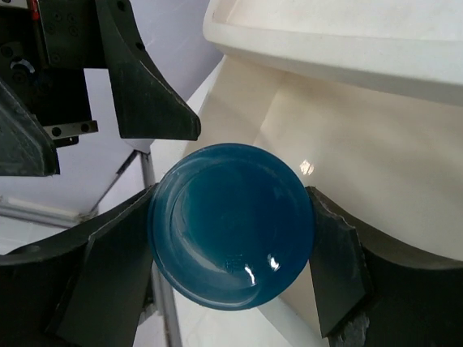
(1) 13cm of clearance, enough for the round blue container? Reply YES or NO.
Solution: YES
